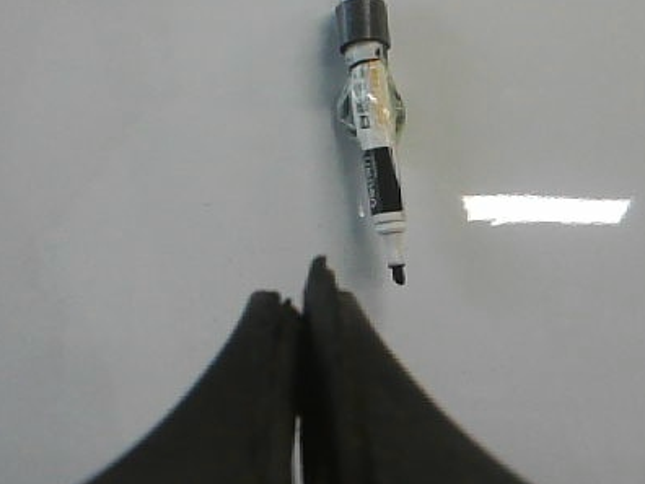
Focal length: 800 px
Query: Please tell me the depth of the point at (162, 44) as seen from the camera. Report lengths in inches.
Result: ~14.5 inches
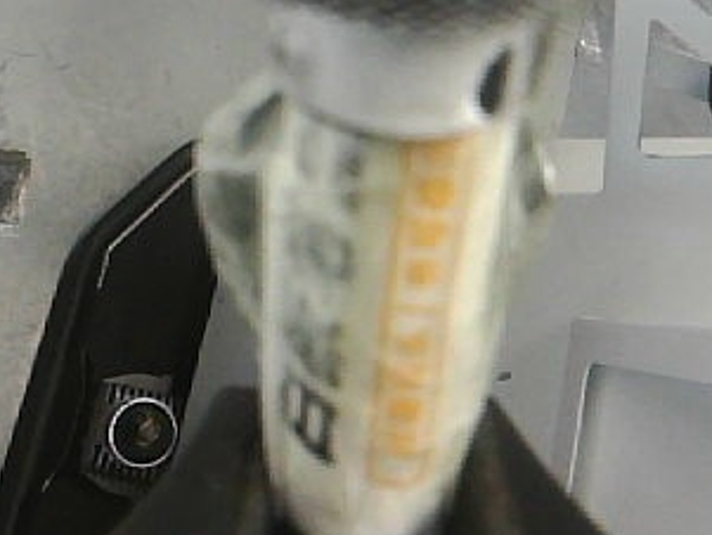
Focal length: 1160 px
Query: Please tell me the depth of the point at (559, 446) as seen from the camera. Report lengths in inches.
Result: ~21.8 inches
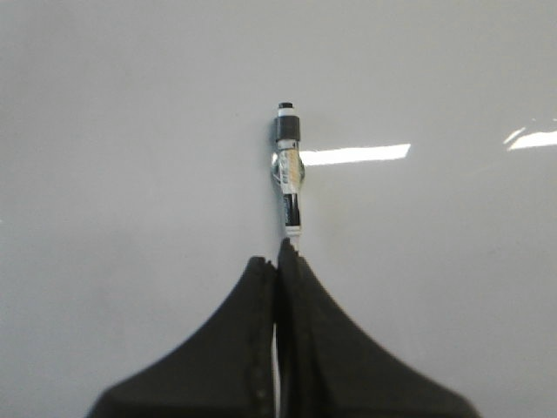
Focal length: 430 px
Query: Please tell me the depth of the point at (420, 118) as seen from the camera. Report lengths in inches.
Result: ~16.0 inches
